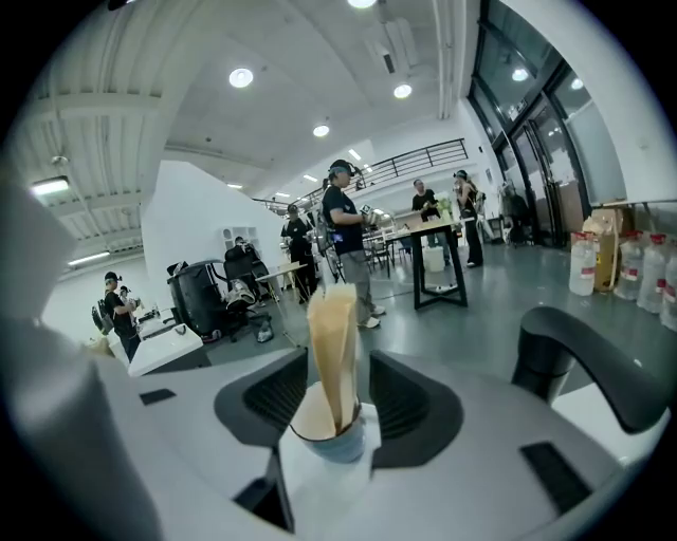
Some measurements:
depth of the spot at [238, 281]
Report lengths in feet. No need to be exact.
6
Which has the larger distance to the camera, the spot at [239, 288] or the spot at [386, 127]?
spot at [386, 127]
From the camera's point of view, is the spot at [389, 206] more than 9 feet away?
Yep
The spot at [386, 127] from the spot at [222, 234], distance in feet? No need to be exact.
21
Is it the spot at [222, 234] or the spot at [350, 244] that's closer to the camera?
spot at [350, 244]
